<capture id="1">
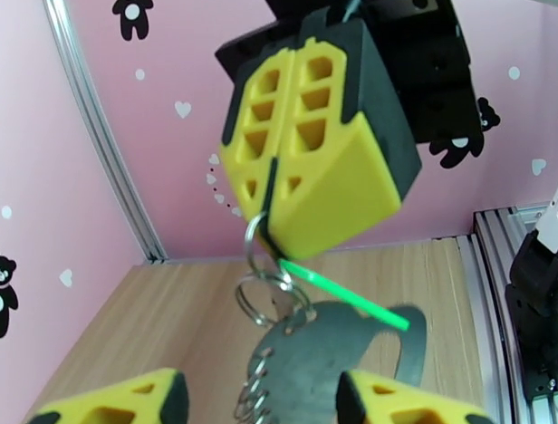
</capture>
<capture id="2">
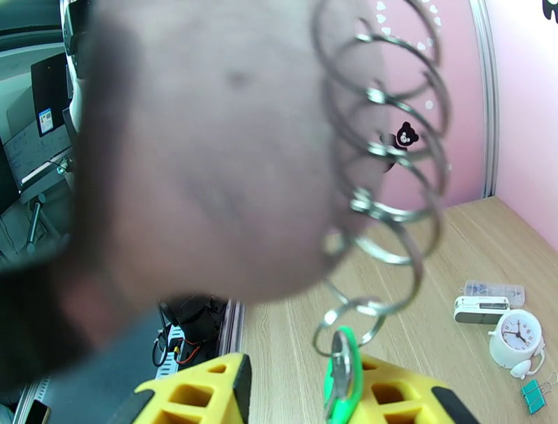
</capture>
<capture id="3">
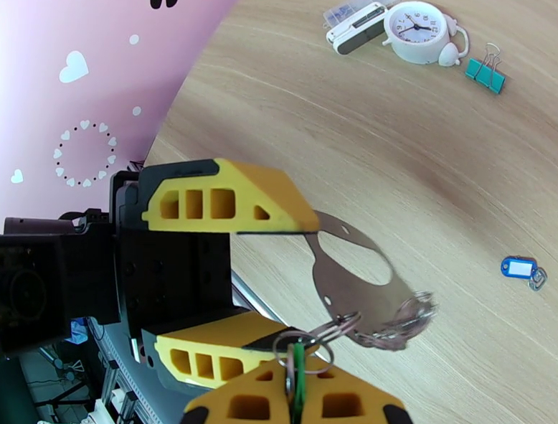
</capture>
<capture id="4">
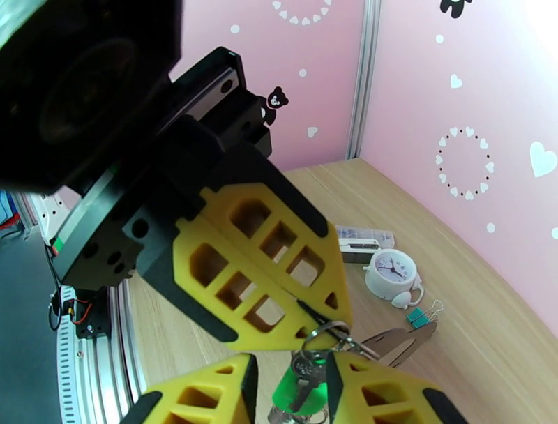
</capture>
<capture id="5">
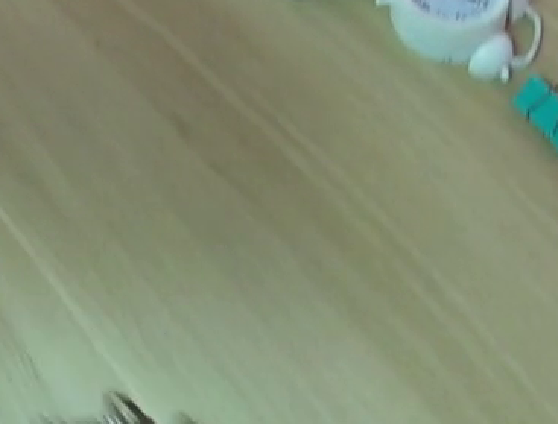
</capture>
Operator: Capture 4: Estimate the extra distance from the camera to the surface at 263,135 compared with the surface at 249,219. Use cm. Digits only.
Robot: 4.2
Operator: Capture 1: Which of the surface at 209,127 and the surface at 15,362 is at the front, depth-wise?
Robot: surface at 15,362
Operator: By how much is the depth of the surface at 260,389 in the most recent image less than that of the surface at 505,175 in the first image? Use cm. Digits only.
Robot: 23.9
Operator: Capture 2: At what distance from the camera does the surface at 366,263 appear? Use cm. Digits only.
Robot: 57.6
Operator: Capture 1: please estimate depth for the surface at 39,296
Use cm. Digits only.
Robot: 58.5
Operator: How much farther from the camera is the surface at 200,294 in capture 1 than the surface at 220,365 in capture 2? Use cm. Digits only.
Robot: 60.6
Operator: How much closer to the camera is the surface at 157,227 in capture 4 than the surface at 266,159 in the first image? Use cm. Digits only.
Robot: 2.7
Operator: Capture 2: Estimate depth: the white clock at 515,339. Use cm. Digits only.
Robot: 29.7
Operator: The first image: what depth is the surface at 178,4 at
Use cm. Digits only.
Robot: 59.3
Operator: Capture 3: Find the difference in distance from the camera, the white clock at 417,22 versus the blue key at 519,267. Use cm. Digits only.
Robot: 5.6
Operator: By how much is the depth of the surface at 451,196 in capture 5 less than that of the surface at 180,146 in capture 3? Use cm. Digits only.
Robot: 16.1
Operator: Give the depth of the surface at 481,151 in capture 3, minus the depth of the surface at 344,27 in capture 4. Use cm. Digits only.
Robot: -40.0
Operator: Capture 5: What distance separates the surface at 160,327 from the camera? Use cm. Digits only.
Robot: 39.3
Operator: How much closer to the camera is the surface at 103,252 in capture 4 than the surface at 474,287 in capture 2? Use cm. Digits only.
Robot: 34.1
